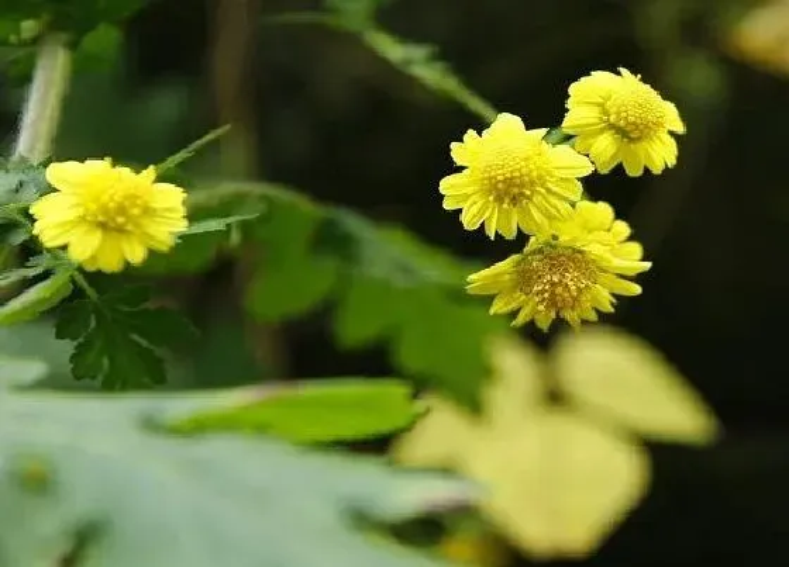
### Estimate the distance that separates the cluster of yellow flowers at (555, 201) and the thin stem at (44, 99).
around 0.071 metres

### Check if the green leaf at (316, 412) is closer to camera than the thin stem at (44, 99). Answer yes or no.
yes

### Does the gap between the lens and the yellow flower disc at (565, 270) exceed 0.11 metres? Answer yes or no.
yes

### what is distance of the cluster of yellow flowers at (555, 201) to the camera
around 0.205 metres

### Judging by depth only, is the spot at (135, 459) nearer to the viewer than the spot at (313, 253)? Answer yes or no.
yes

